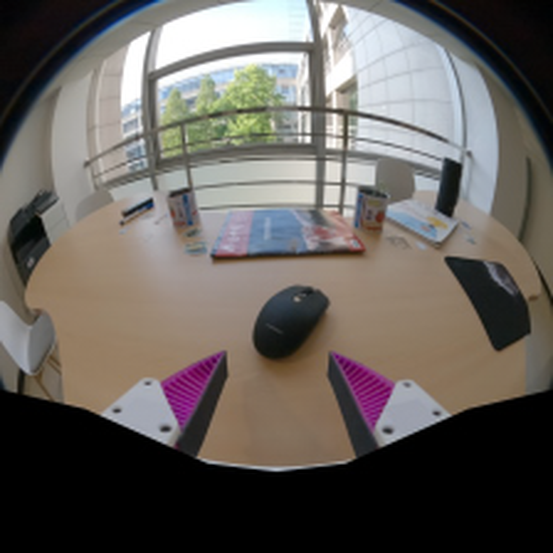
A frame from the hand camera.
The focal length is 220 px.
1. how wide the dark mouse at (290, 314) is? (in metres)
0.056 m.
